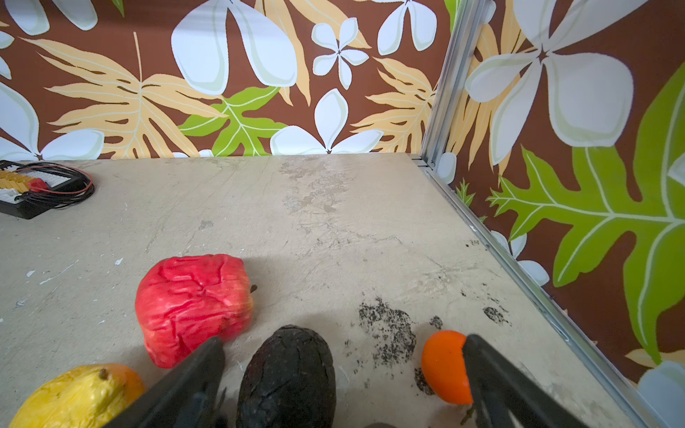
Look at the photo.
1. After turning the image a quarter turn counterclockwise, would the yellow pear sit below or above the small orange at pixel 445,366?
below
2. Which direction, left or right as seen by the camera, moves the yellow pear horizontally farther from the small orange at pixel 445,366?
left
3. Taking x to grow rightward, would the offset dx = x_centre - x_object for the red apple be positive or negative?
positive
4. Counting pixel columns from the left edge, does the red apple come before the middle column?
yes
